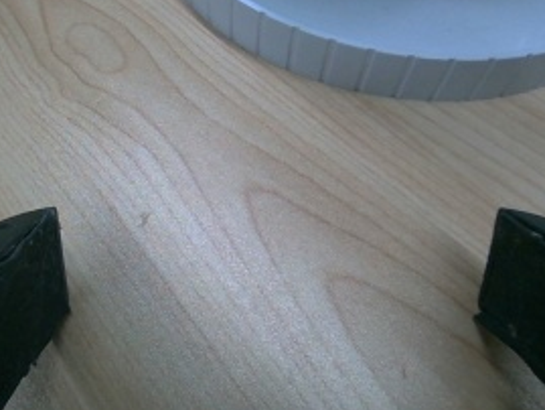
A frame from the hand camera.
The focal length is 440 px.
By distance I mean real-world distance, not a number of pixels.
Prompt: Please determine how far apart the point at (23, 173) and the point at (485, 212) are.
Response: About 0.114 meters apart.

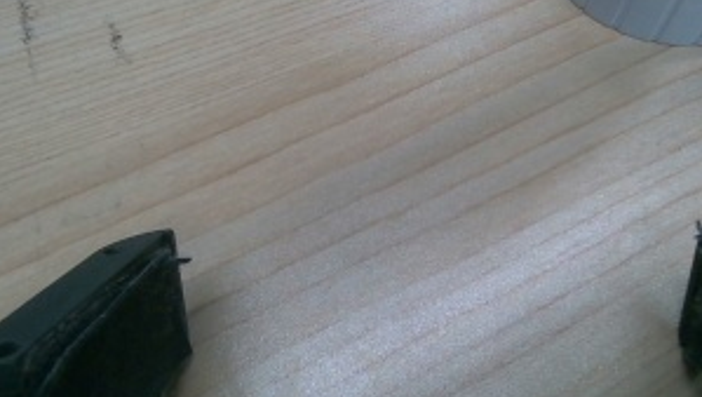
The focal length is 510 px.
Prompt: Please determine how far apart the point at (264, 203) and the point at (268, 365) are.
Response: About 0.034 meters apart.

